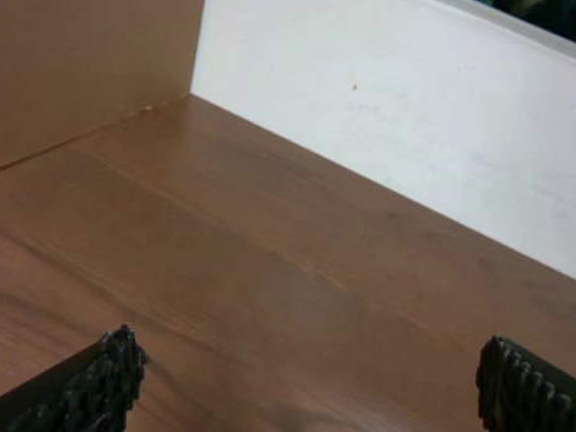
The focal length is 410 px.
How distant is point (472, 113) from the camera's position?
72.7cm

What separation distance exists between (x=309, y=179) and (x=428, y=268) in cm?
28.0

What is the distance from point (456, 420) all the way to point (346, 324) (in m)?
0.17

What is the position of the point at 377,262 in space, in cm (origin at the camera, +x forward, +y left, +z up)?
(65.9, -14.7, -7.6)

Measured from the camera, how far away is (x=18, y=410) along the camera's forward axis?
6.4 cm

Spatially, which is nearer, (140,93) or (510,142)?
(510,142)

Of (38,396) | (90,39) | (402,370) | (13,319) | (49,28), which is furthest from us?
(90,39)

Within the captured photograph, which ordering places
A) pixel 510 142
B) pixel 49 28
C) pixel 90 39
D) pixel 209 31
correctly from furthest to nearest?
pixel 209 31, pixel 510 142, pixel 90 39, pixel 49 28

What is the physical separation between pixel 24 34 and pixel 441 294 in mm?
694

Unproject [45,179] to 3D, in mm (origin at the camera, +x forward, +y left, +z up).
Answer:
(601, 348, 52)

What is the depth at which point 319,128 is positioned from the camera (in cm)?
85.9

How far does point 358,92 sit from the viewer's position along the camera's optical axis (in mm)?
792

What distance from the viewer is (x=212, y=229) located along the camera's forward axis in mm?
615

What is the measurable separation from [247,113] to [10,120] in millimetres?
452

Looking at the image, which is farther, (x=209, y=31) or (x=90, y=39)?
(x=209, y=31)

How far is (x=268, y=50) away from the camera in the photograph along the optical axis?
32.41 inches

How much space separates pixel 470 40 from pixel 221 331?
24.29 inches

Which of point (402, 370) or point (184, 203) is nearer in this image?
point (402, 370)

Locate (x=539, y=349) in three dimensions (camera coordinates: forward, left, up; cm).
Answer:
(60.0, -38.6, -20.6)

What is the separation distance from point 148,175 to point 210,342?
0.32m

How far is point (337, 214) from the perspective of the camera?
0.73 metres

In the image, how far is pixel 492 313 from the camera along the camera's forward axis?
0.64 m

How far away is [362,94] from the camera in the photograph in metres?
0.79
